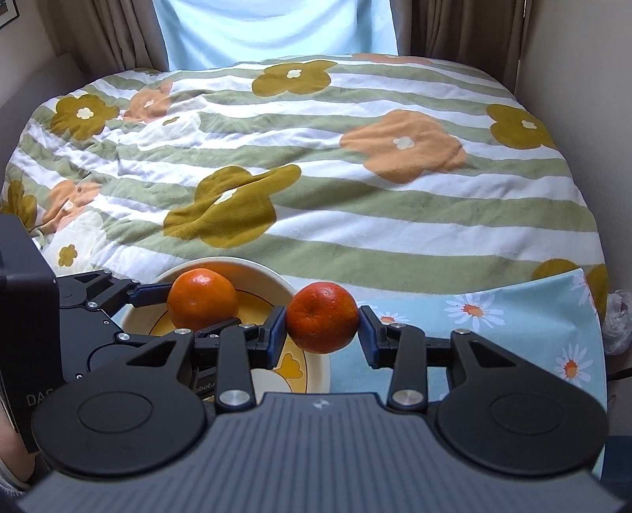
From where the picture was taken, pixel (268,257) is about 50 centimeters away.
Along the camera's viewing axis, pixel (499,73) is 93 centimeters out.
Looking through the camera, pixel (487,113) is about 69 centimeters away.
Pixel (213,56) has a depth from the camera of 118 centimeters.
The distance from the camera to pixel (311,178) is 56 centimeters.
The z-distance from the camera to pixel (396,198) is 55 centimeters.
